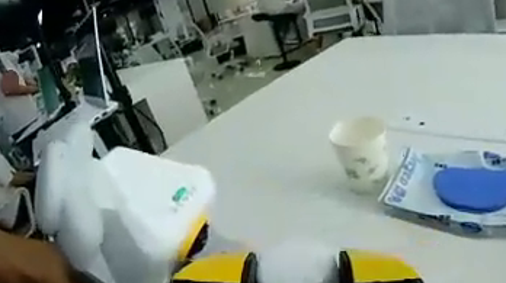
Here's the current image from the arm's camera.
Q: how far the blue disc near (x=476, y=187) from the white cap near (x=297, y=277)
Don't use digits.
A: Thirty-one centimetres
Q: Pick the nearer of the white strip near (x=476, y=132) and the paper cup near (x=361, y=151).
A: The paper cup
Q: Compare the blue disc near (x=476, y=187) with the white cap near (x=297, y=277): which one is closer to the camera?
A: The white cap
